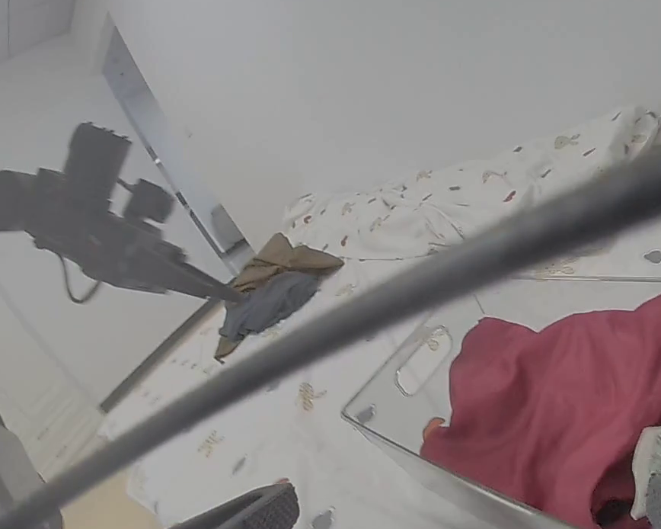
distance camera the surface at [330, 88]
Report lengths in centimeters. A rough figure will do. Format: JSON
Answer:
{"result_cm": 166}
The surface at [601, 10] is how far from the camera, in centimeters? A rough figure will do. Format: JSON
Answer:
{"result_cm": 81}
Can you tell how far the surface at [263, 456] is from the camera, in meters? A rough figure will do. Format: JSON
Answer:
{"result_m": 0.68}
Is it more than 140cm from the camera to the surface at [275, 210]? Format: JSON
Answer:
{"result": true}
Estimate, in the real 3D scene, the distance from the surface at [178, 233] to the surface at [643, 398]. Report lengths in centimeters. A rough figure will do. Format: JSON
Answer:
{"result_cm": 392}
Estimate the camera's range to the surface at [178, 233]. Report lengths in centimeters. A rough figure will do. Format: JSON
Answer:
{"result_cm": 375}
